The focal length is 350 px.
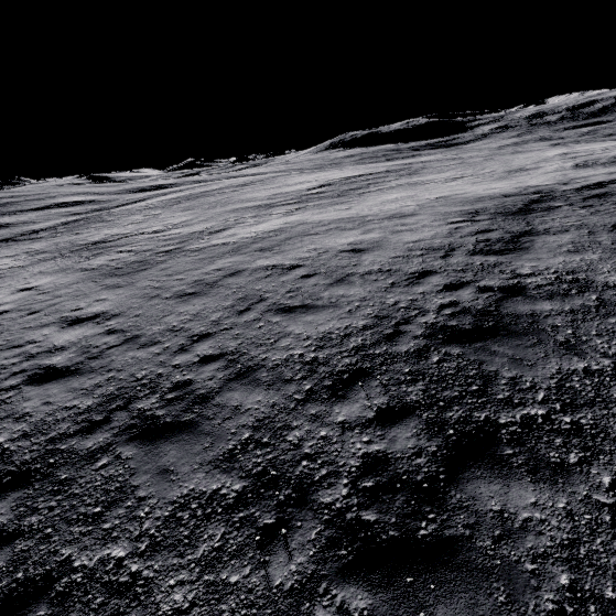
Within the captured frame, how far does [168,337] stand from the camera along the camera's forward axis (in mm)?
8899

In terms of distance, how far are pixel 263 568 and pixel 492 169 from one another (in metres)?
27.5

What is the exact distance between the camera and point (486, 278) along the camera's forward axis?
27.5 ft

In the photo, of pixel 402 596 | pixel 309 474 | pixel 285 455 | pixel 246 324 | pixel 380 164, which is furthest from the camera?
pixel 380 164

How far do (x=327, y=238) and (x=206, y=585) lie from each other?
11568mm

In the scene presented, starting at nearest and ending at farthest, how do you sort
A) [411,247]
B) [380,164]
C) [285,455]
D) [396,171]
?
1. [285,455]
2. [411,247]
3. [396,171]
4. [380,164]

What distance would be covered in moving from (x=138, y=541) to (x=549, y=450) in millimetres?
5352

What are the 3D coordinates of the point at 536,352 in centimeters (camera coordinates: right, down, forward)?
(386, 74, 605)

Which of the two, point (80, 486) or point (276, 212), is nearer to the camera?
point (80, 486)

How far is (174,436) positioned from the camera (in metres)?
5.91

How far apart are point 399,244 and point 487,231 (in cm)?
274

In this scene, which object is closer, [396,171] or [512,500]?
[512,500]

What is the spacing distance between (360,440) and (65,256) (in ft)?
78.8

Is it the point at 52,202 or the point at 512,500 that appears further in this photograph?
the point at 52,202

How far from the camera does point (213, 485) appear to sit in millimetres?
5013

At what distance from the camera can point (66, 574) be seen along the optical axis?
4317 millimetres

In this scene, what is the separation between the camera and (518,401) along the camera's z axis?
5.28m

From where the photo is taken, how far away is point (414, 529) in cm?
409

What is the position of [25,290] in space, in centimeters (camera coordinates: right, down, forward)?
(-1290, -83, 1590)

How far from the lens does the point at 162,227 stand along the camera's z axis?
81.5ft

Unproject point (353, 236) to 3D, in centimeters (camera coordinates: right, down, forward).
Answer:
(172, -276, 1343)

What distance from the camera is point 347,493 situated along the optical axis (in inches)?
180

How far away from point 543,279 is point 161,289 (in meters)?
11.2
